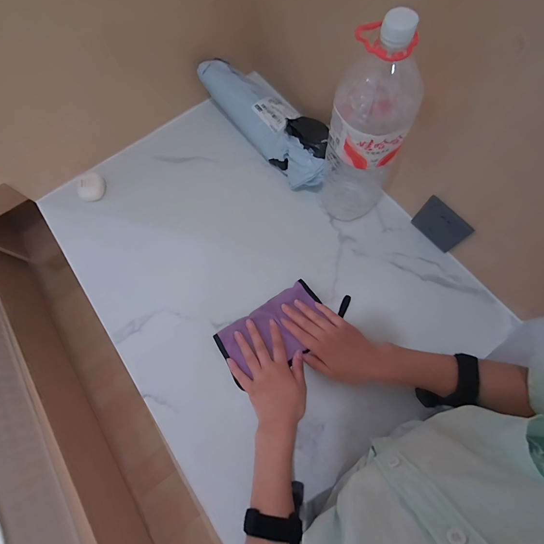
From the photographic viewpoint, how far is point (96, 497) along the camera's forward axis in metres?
1.003

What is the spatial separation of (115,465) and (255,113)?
4.464 ft

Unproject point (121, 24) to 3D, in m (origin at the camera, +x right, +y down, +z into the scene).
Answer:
(-0.263, -0.436, 0.503)

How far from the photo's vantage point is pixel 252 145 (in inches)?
23.73

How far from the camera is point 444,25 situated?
1.040 ft

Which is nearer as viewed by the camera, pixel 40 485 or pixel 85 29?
pixel 85 29

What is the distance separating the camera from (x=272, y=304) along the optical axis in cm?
51.3

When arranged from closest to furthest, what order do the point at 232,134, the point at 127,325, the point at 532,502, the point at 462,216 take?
the point at 532,502
the point at 462,216
the point at 127,325
the point at 232,134

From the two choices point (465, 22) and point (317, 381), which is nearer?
point (465, 22)

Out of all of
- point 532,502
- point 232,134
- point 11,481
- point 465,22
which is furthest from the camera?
point 11,481

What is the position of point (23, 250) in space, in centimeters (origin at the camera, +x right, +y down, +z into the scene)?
(-116.3, -10.4, 137.2)

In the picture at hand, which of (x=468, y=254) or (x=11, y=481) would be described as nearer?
(x=468, y=254)

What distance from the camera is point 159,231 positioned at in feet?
1.968

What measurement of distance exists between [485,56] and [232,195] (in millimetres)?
450

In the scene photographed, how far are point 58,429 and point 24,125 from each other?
103.6 cm

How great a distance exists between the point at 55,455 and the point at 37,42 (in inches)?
48.02

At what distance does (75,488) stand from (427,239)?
4.294 ft

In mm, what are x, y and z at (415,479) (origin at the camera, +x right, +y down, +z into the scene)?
(134, 191, 270)

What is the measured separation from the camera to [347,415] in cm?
46.8

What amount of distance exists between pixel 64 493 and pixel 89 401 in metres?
0.331

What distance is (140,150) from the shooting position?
23.91 inches

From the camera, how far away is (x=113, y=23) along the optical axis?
0.499 metres

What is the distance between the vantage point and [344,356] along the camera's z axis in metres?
0.456
